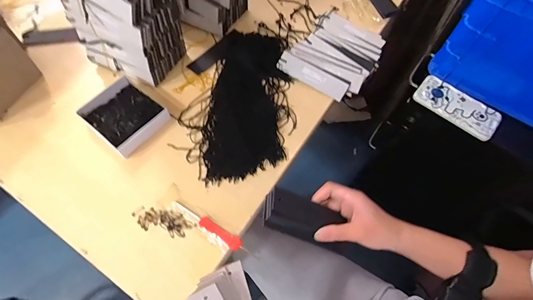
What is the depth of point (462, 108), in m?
0.628
